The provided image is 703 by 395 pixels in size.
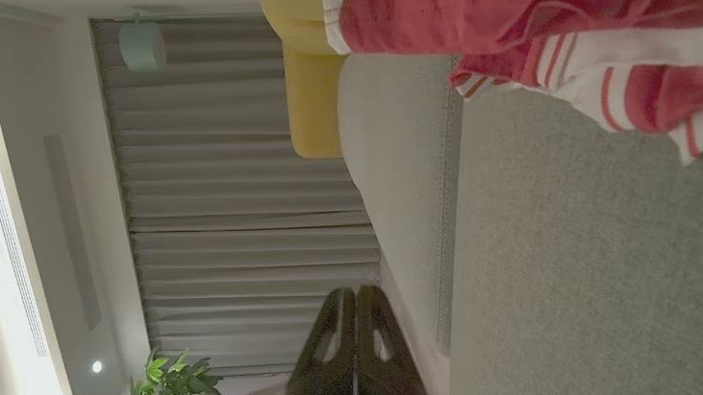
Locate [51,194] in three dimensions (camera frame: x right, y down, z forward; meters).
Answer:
(-2.004, -0.018, 3.179)

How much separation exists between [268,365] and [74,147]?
232.5 cm

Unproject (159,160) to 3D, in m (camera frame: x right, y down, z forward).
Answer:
(-1.463, -0.271, 3.678)

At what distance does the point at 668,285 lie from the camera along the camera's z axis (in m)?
0.15

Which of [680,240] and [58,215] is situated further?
[58,215]

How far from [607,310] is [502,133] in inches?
5.32

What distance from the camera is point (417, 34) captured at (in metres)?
0.18

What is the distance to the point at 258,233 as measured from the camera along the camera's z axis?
3.84 meters

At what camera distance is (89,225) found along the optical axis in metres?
3.61

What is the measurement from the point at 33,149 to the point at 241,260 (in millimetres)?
1619

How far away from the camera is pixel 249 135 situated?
12.077ft

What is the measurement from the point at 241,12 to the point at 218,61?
364 mm

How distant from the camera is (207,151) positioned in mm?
3682

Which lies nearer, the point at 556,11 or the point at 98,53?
the point at 556,11

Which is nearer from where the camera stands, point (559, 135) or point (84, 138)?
point (559, 135)

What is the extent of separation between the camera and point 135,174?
3691 mm

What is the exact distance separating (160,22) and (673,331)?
384.1 centimetres

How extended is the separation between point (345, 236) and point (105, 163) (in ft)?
6.18

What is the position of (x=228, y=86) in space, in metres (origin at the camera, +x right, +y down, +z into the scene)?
(-0.896, -0.794, 3.599)

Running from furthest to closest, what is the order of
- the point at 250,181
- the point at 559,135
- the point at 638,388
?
the point at 250,181 → the point at 559,135 → the point at 638,388

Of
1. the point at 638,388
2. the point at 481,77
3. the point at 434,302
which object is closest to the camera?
the point at 638,388

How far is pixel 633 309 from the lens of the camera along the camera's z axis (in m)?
0.16

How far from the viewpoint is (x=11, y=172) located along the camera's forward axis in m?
2.67
